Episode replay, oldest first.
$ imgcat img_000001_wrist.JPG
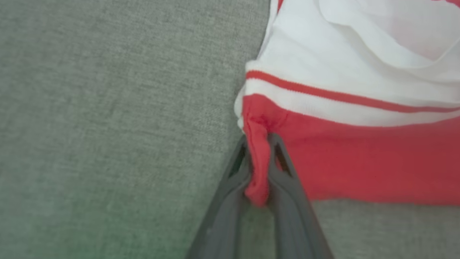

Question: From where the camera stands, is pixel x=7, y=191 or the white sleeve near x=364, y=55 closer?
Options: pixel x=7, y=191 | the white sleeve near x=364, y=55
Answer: pixel x=7, y=191

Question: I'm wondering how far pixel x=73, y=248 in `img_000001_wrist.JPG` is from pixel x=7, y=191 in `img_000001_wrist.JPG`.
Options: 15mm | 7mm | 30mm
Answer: 30mm

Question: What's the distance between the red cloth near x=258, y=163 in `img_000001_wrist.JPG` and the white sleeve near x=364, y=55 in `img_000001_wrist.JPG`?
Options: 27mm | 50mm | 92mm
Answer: 92mm

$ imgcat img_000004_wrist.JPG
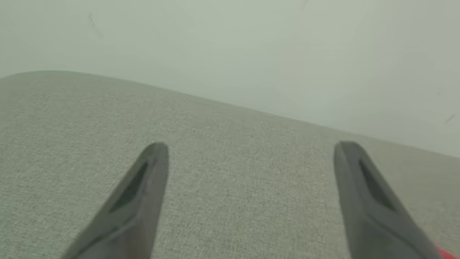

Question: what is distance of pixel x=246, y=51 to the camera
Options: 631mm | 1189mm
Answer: 631mm

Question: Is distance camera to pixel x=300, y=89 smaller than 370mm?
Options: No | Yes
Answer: No

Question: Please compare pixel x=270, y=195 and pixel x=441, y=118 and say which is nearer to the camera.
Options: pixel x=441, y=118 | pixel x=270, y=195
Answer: pixel x=270, y=195

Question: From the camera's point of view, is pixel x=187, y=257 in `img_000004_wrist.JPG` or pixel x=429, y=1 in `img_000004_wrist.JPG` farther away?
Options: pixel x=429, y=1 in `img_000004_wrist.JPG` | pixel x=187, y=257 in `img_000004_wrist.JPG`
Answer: pixel x=429, y=1 in `img_000004_wrist.JPG`

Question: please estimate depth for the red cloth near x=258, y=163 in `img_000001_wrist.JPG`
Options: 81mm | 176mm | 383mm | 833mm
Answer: 81mm

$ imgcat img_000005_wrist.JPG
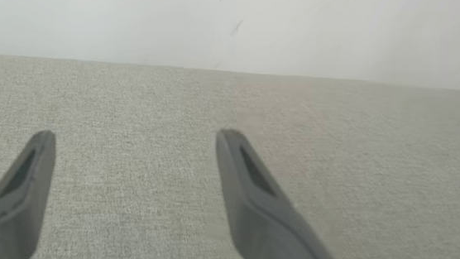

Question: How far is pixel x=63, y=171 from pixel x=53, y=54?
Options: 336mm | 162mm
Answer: 336mm

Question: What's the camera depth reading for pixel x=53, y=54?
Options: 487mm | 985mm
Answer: 487mm

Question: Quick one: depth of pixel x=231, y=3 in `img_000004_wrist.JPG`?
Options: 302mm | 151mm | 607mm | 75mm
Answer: 607mm

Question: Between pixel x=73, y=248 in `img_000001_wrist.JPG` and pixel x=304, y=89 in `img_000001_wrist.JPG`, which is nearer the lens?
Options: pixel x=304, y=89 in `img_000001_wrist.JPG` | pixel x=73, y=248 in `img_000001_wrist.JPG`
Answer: pixel x=73, y=248 in `img_000001_wrist.JPG`

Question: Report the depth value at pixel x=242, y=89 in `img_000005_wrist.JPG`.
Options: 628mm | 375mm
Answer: 375mm

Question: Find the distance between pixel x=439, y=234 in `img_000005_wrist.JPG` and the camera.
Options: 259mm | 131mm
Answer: 259mm

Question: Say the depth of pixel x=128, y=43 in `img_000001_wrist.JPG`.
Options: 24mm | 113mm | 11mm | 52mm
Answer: 113mm

